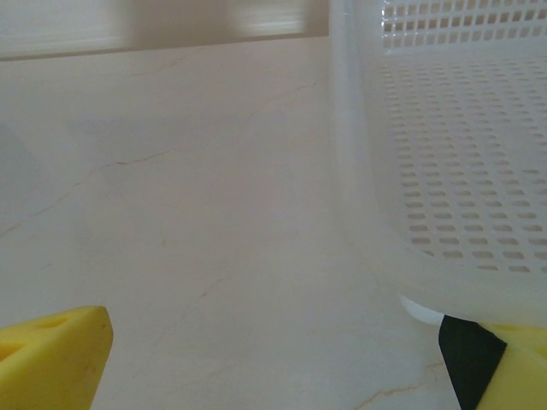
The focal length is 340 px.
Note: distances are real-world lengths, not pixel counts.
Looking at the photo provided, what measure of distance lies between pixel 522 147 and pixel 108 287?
30.5 cm

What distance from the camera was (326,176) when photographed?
0.26 meters

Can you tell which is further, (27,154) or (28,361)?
(27,154)

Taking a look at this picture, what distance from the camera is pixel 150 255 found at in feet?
0.75

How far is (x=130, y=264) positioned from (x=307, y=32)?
1.193 ft

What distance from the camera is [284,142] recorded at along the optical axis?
0.948ft

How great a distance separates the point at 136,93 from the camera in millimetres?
383

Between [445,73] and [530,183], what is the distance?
14.3cm

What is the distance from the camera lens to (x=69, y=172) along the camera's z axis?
0.992ft

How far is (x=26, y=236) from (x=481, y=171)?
341 mm

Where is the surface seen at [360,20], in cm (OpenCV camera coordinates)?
(7.6, -15.8, 28.6)

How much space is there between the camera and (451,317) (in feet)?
0.29

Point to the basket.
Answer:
[359, 171]

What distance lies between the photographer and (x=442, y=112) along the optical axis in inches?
10.98

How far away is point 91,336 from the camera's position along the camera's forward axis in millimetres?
85

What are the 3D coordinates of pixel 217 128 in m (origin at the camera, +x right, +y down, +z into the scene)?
(-0.051, -0.072, 0.316)

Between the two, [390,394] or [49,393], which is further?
[390,394]

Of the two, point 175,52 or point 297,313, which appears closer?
point 297,313
